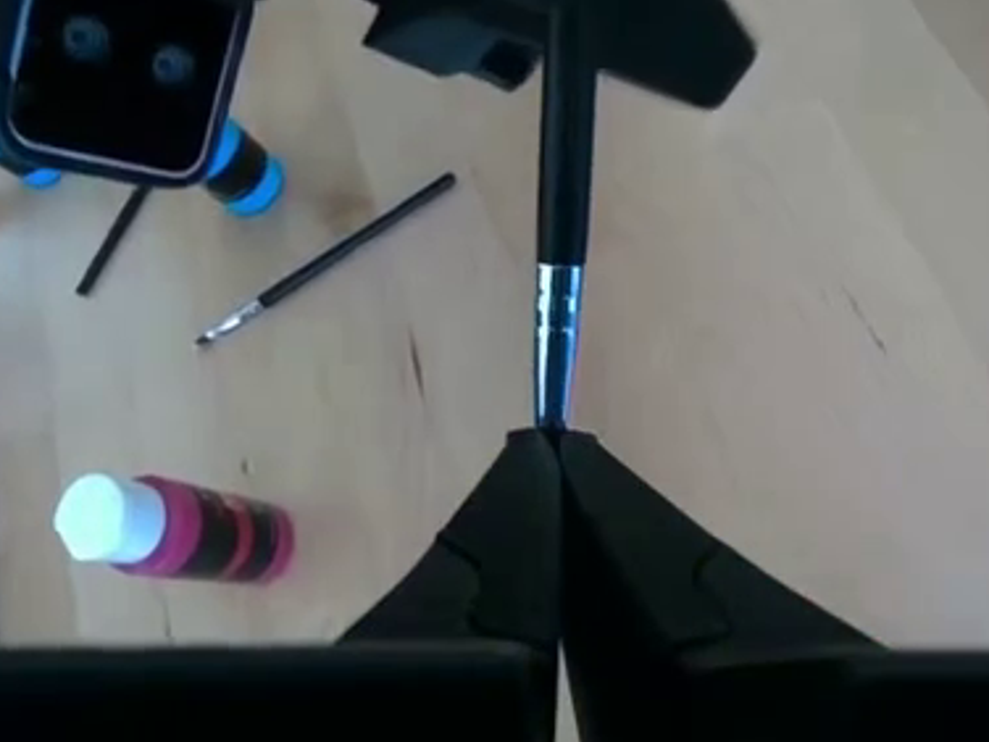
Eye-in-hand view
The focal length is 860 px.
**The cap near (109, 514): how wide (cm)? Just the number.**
3.3

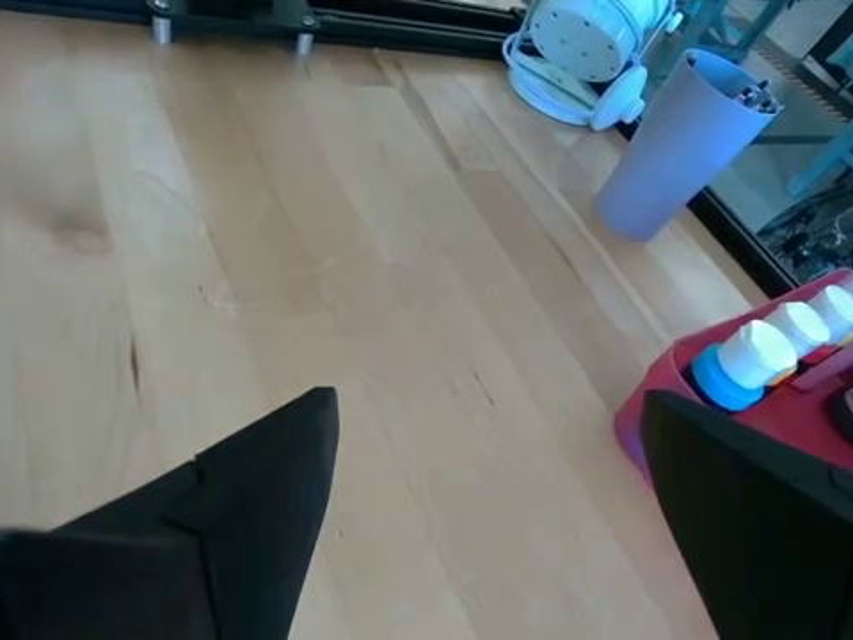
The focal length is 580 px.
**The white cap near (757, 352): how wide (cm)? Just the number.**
3.1

